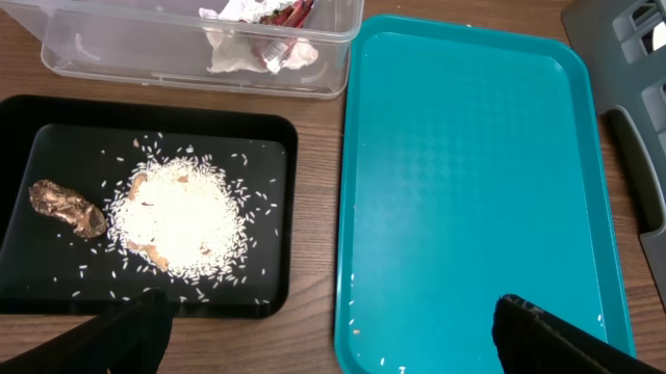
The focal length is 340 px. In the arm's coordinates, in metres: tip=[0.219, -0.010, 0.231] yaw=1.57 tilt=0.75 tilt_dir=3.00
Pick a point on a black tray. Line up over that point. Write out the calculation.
Black tray: pixel (63, 128)
Where the gripper would land: (298, 293)
Error right in the picture ~ -0.239 m
Error up in the picture ~ 0.153 m
Picture right, in the arm's axes = (cos(yaw), sin(yaw)) = (cos(1.57), sin(1.57)) = (0.001, 1.000)
Picture up, in the arm's axes = (-sin(yaw), cos(yaw)) = (-1.000, 0.001)
Move = error right * picture right + error up * picture up = -0.239 * (0.001, 1.000) + 0.153 * (-1.000, 0.001) = (-0.153, -0.239) m
Goal = tip + move = (0.219, -0.010) + (-0.153, -0.239) = (0.066, -0.249) m
Length of the move = sqrt((-0.153)**2 + (-0.239)**2) = 0.284 m
Lined up before the move (within 0.02 m)? 0.284 >= 0.02, so no
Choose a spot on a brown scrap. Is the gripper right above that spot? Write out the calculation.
Brown scrap: pixel (58, 203)
Where the gripper would land: (298, 293)
Error right in the picture ~ -0.214 m
Error up in the picture ~ 0.073 m
Picture right, in the arm's axes = (cos(yaw), sin(yaw)) = (cos(1.57), sin(1.57)) = (0.001, 1.000)
Picture up, in the arm's axes = (-sin(yaw), cos(yaw)) = (-1.000, 0.001)
Move = error right * picture right + error up * picture up = -0.214 * (0.001, 1.000) + 0.073 * (-1.000, 0.001) = (-0.073, -0.214) m
Goal = tip + move = (0.219, -0.010) + (-0.073, -0.214) = (0.146, -0.224) m
Length of the move = sqrt((-0.073)**2 + (-0.214)**2) = 0.226 m
Lined up (within 0.02 m)? 0.226 >= 0.02, so no
